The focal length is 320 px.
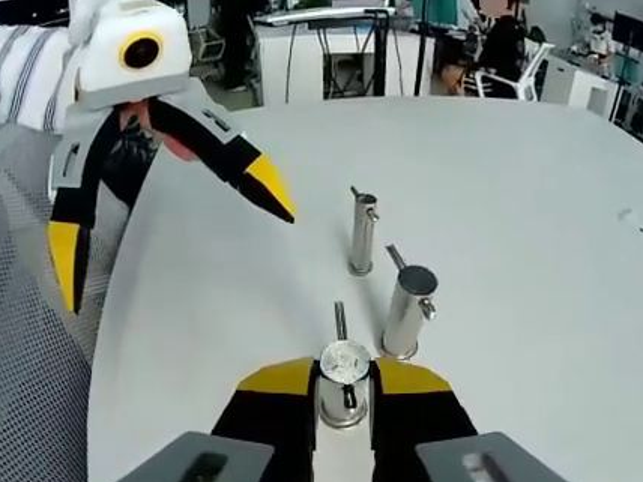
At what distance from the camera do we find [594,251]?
0.778 feet

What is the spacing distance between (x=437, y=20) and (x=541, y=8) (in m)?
4.24

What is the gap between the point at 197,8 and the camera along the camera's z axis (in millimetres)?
3227

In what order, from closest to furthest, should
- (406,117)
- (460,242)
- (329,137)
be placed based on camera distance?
(460,242)
(329,137)
(406,117)

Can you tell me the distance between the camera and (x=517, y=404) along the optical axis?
14.6 centimetres

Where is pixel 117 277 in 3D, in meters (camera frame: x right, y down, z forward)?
(-0.173, 0.033, 0.229)

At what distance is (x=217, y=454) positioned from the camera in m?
0.05

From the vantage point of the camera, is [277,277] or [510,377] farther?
[277,277]

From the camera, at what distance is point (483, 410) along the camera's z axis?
148mm

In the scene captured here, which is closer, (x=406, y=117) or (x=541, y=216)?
(x=541, y=216)

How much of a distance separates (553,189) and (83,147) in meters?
0.47

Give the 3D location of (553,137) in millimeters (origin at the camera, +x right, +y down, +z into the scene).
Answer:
(442, -189, 463)

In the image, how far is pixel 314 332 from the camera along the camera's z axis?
0.20 meters

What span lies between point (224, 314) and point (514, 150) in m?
0.45

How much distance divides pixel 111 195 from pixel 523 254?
0.41 m

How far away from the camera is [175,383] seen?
165 millimetres

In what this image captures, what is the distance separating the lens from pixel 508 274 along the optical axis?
226 millimetres

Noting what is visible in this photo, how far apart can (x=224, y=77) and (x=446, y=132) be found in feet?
12.11

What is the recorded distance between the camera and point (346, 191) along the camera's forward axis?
317 millimetres

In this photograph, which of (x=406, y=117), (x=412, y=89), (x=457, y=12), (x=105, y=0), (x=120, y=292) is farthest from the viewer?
(x=412, y=89)

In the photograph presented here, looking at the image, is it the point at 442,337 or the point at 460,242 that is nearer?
the point at 442,337

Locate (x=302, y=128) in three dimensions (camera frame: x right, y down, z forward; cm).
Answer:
(-2.8, -16.4, 44.3)

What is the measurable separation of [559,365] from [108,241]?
398mm
